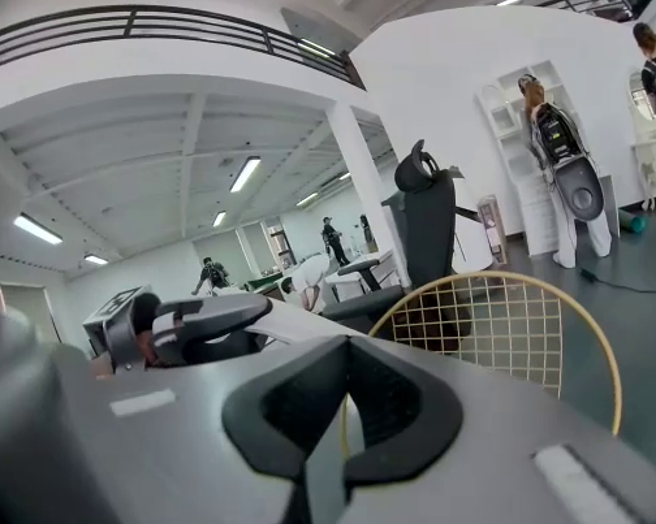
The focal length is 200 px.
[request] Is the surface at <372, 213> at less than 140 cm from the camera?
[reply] no
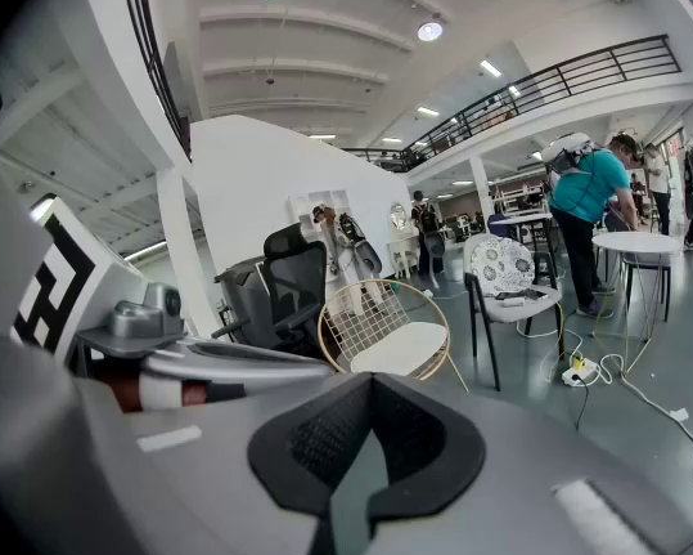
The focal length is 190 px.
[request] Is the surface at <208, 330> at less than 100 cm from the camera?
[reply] no
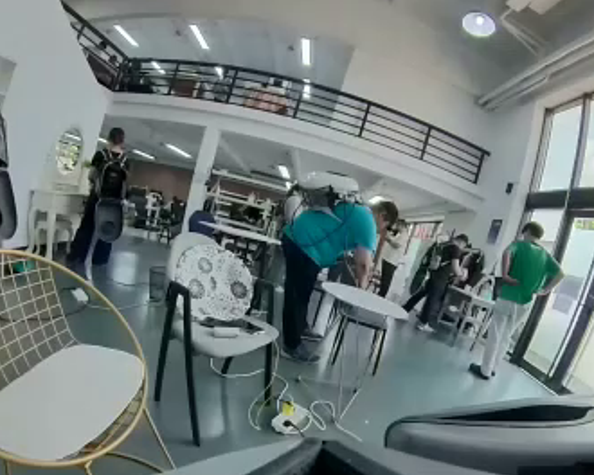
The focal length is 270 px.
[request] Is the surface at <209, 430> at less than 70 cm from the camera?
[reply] no
